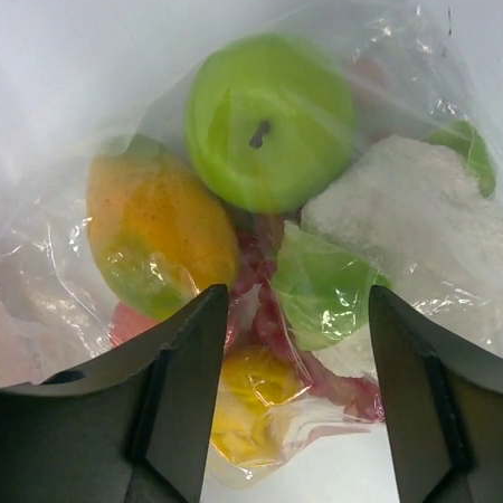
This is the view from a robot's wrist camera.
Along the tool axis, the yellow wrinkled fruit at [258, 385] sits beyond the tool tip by 1 cm.
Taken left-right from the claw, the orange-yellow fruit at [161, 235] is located 6 cm to the left.
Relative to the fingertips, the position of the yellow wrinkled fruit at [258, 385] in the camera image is lower.
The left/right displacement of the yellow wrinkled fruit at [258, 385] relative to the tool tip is 2 cm to the left.
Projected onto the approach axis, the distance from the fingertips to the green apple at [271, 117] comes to 7 cm.
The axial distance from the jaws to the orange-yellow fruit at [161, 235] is 4 cm.
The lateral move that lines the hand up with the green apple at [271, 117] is 1 cm to the left.
